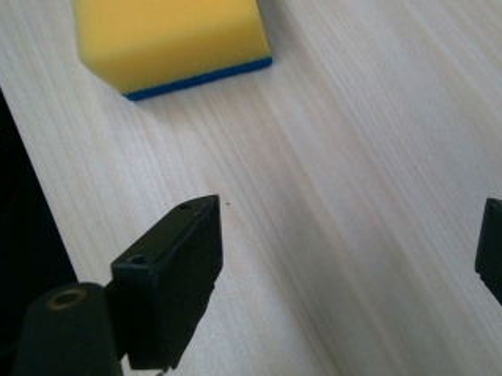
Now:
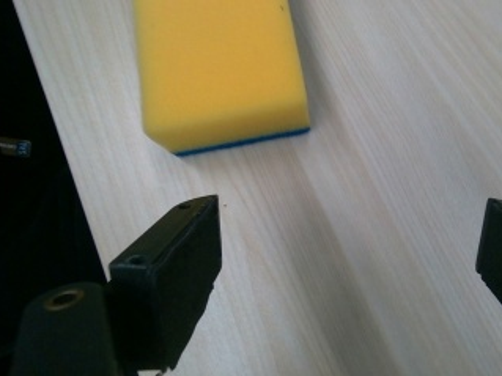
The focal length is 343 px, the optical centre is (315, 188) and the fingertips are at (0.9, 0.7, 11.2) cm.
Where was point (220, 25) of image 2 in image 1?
out of view
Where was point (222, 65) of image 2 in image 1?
out of view
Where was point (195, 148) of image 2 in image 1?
[147, 88]
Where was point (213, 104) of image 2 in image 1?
[156, 27]
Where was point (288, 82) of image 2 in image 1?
out of view
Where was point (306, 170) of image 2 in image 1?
[277, 117]
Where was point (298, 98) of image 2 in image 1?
[247, 12]
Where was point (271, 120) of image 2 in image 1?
[225, 46]
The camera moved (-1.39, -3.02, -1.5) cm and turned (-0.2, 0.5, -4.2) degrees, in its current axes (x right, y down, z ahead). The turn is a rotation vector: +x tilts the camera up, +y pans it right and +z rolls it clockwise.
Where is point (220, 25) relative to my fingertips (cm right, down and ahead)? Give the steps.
Match in image 1: out of view, so can't triangulate
Depth by eye: about 14.7 cm
Right of the camera = (x - centre x) * depth / focal length = (220 - 315) * 14.7 / 343 = -4.1 cm
Down from the camera = (y - centre y) * depth / focal length = (25 - 188) * 14.7 / 343 = -7.0 cm
From the fingertips = (right, down, depth) - fingertips = (-4.1, -7.0, 14.7) - (0.9, 0.7, 11.2) = (-5.0, -7.7, 3.5) cm
Would closing now pinch that exact spot? no
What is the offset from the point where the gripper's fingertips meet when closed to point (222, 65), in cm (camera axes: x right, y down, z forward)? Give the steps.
Match in image 1: out of view, so can't triangulate
Depth by eye: about 14.4 cm
Right of the camera = (x - centre x) * depth / focal length = (222 - 315) * 14.4 / 343 = -3.9 cm
Down from the camera = (y - centre y) * depth / focal length = (65 - 188) * 14.4 / 343 = -5.2 cm
From the fingertips = (right, down, depth) - fingertips = (-3.9, -5.2, 14.4) - (0.9, 0.7, 11.2) = (-4.8, -5.9, 3.2) cm
Would closing now pinch that exact spot? no
